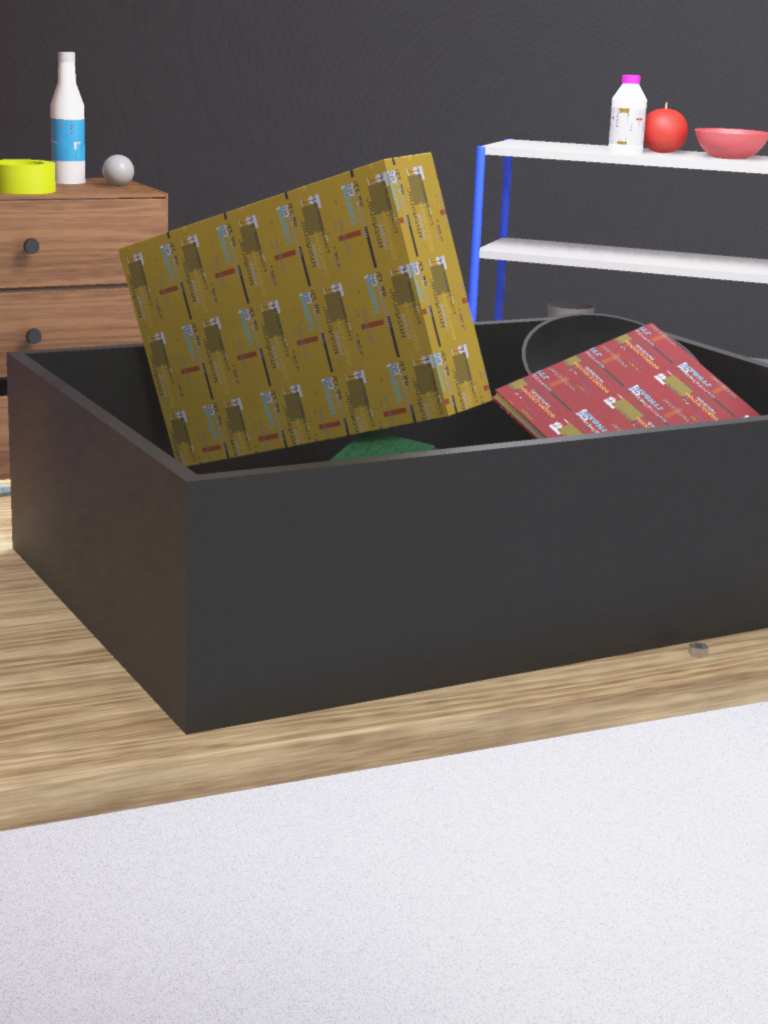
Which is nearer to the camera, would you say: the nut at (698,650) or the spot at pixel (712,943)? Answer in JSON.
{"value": "nut at (698,650)"}
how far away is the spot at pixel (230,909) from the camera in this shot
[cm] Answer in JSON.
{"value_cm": 207.8}
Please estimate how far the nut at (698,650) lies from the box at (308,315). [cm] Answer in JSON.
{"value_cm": 38.5}
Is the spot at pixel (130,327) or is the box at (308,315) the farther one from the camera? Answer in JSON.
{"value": "spot at pixel (130,327)"}
